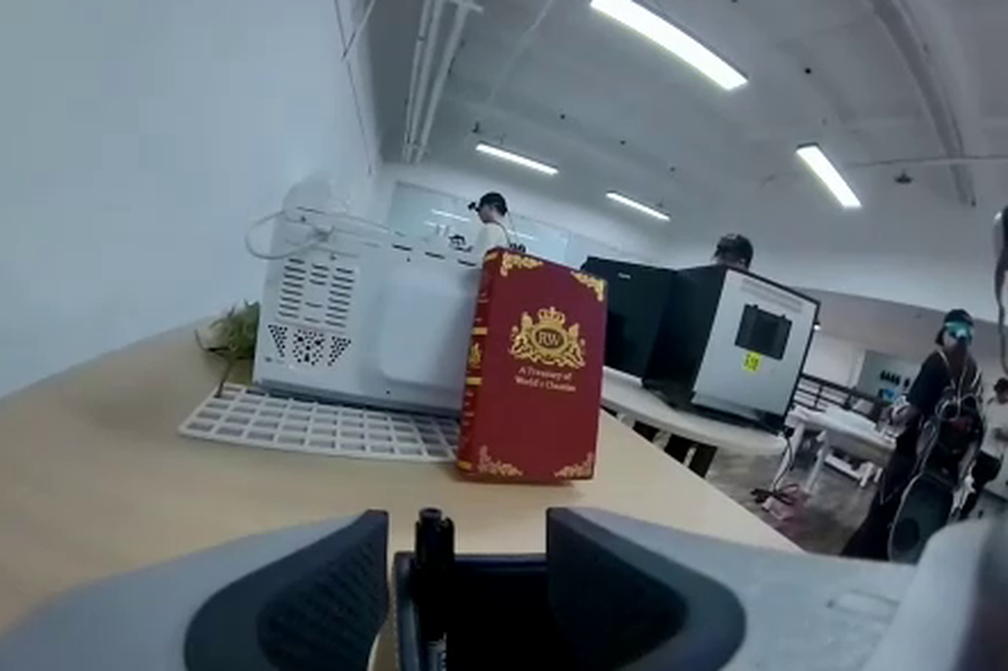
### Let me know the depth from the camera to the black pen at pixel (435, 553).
10.6 cm

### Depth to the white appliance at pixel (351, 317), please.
44.8 cm

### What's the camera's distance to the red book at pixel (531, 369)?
41.2 cm

